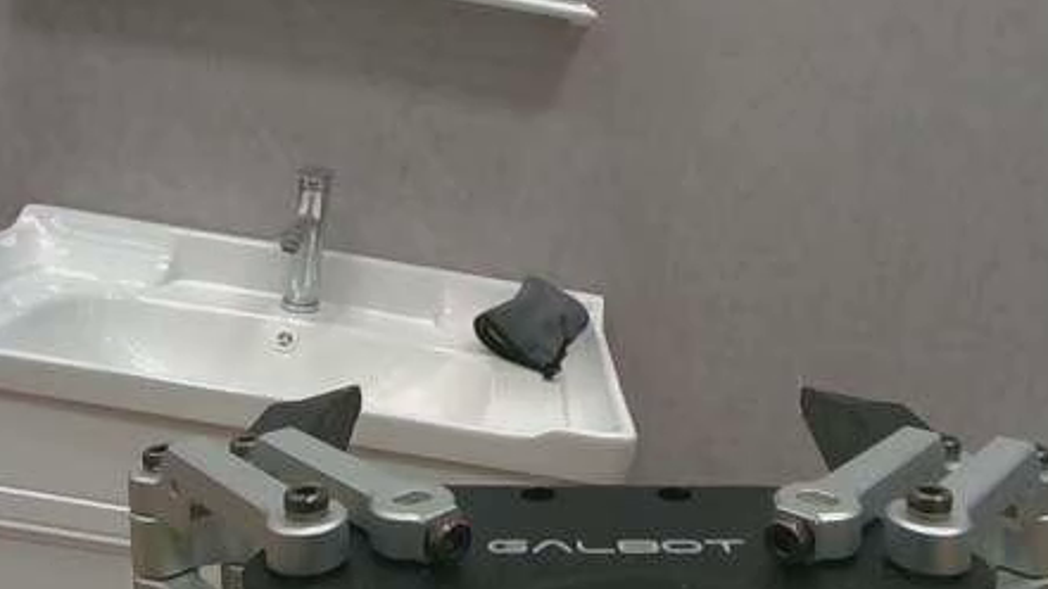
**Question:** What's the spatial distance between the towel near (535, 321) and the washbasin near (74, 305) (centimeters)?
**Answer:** ~55.2 centimeters

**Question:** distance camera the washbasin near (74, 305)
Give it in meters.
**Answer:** I'd estimate 1.097 meters.

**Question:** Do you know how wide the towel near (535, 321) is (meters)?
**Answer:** The towel near (535, 321): about 0.095 meters.

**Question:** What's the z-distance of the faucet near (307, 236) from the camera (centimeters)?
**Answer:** Close to 112.6 centimeters.

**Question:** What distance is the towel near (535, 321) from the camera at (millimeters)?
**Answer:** Depth: 1081 millimeters.

